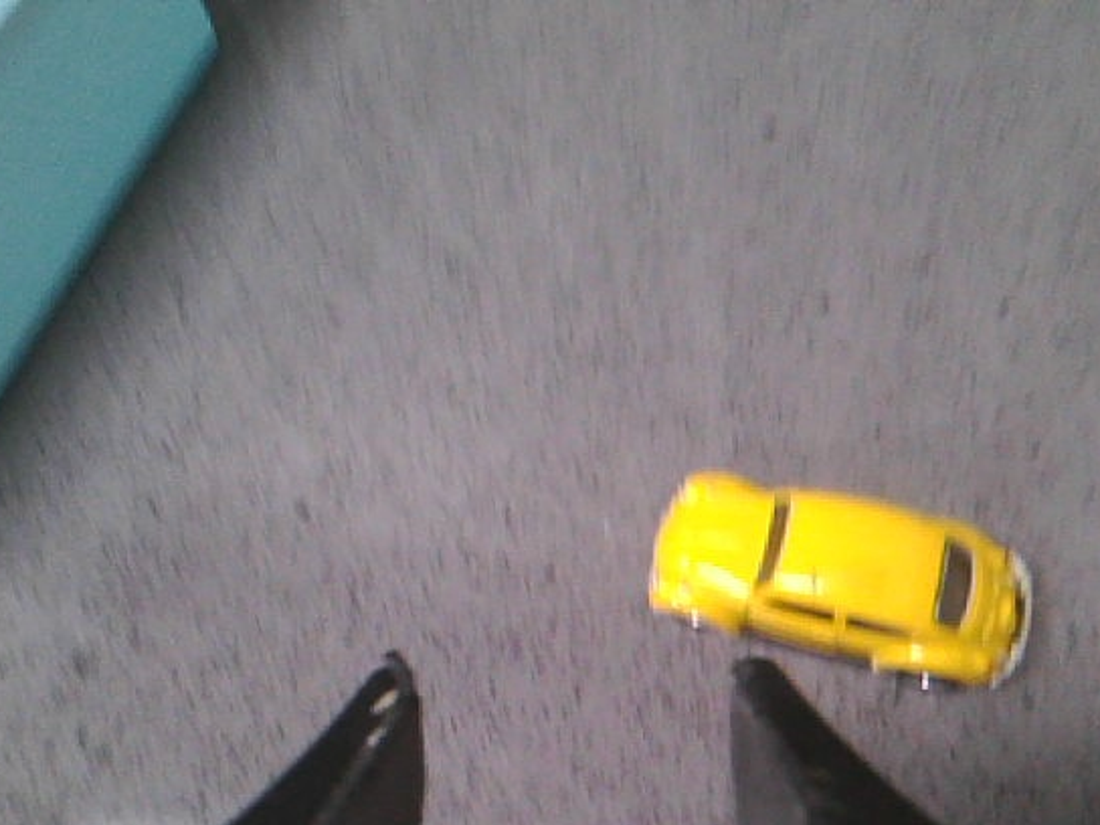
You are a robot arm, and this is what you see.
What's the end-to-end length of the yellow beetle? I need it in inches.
4.3 inches
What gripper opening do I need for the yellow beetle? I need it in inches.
1.8 inches
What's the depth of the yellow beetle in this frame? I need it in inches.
10.9 inches
